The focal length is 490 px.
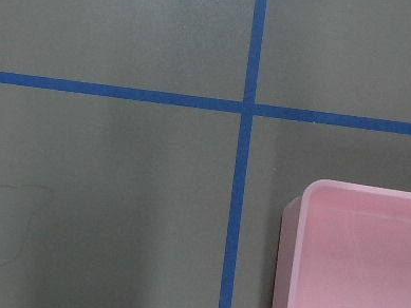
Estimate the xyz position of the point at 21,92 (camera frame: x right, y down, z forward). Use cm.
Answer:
(-16.0, -5.4, 41.5)

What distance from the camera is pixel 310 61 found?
43.1 cm

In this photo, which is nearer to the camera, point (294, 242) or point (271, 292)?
point (294, 242)

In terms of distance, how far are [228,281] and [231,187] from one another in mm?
76

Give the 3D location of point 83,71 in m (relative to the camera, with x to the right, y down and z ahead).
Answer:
(-0.106, -0.073, 0.420)

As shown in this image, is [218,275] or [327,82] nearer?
[218,275]

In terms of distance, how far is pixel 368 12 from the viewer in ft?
1.444

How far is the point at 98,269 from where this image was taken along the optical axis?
0.399 meters

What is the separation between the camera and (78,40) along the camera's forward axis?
0.423 metres

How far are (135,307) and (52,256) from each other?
0.080 metres

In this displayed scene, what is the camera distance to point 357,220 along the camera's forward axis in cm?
41.2

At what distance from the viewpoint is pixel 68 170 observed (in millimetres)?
408

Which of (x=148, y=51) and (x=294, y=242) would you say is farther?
(x=148, y=51)

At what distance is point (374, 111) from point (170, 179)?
7.23 inches

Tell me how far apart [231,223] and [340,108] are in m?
0.137

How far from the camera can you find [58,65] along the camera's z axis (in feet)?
1.377

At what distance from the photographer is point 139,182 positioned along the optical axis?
0.410m
